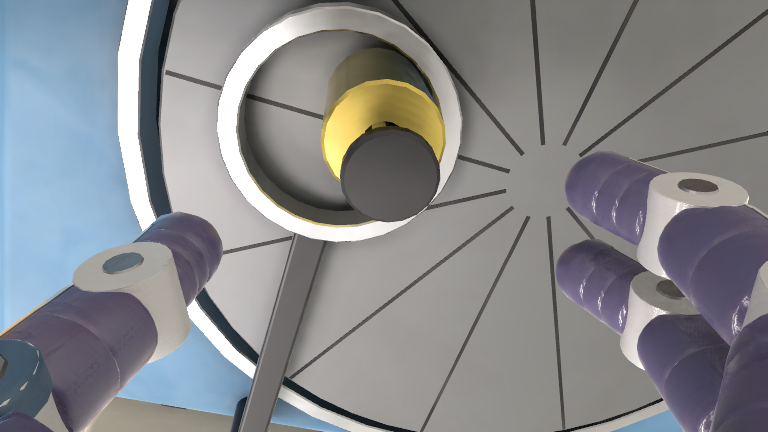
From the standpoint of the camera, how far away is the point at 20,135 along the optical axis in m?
0.264

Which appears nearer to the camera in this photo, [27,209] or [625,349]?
[625,349]

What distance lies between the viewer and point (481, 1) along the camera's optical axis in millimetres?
220

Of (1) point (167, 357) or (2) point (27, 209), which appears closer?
(2) point (27, 209)

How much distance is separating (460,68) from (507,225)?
0.086 metres

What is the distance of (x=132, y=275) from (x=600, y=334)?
0.918 ft

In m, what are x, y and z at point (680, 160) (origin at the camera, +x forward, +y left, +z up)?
(0.260, -0.147, 0.027)

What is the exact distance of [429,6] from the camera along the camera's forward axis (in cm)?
22.0

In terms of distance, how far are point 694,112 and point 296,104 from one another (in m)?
0.187

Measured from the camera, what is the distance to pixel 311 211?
249 mm

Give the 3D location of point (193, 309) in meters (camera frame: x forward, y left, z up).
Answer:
(0.289, 0.105, -0.051)

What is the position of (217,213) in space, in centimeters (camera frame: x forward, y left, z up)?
(25.8, 8.2, 0.1)

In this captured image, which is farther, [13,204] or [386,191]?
[13,204]

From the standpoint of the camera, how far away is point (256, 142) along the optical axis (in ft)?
0.794

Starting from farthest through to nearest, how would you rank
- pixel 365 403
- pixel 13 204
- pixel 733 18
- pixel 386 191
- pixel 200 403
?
1. pixel 200 403
2. pixel 365 403
3. pixel 13 204
4. pixel 733 18
5. pixel 386 191

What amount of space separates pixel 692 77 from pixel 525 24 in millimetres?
84

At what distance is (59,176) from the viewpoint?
275 millimetres

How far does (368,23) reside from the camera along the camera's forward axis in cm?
20.2

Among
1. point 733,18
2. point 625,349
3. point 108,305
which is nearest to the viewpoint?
point 108,305

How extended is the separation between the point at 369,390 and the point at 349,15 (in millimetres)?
218

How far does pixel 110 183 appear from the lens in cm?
27.8

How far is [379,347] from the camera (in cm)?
30.4

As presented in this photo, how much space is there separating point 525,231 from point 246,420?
7.41 inches
